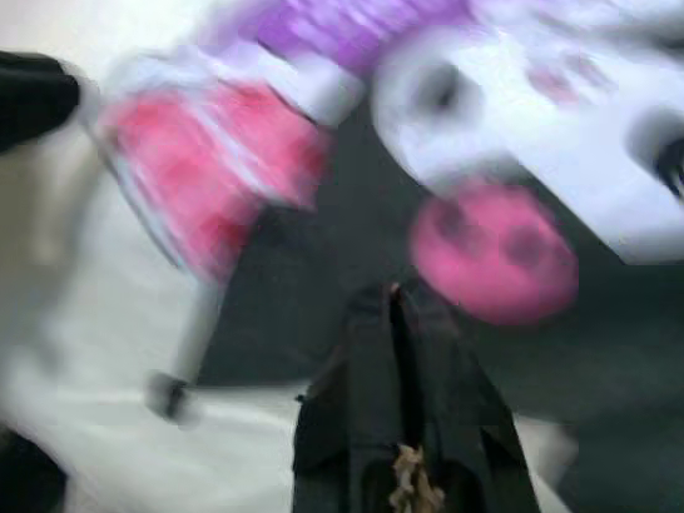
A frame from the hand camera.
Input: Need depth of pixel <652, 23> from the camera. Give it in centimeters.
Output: I'd estimate 13.8cm.
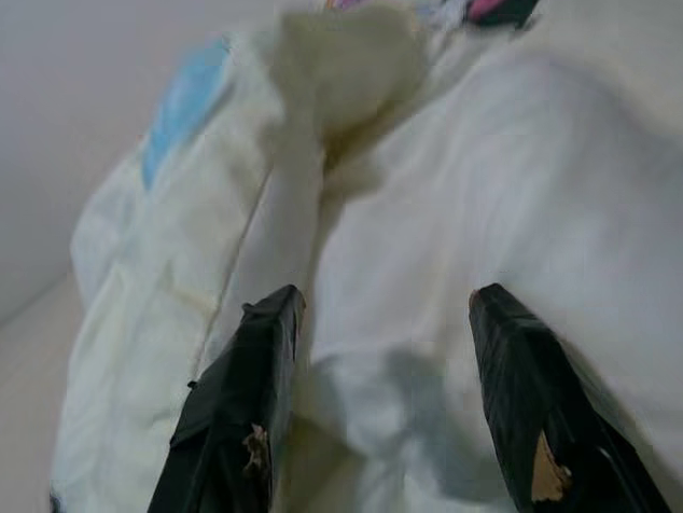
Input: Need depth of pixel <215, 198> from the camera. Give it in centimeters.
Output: I'd estimate 17.2cm.
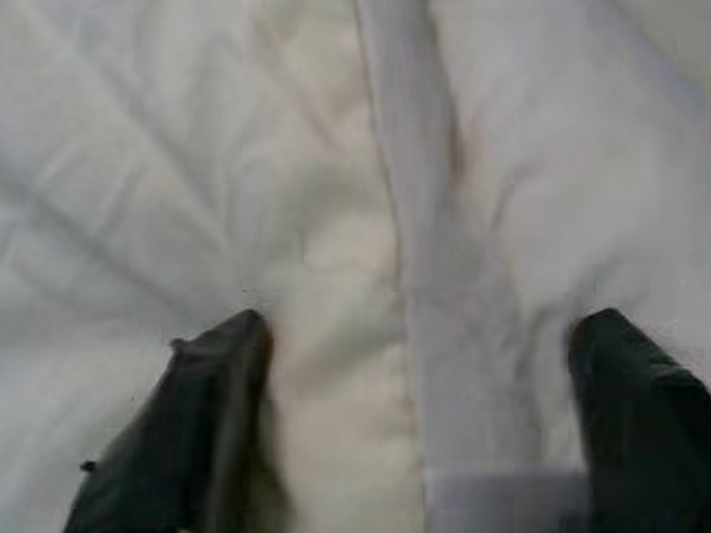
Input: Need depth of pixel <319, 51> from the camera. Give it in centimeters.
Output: I'd estimate 10.8cm.
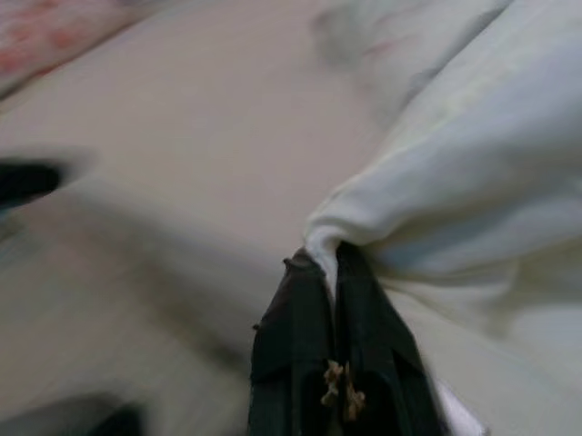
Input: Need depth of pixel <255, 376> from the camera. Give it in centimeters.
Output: I'd estimate 6.6cm.
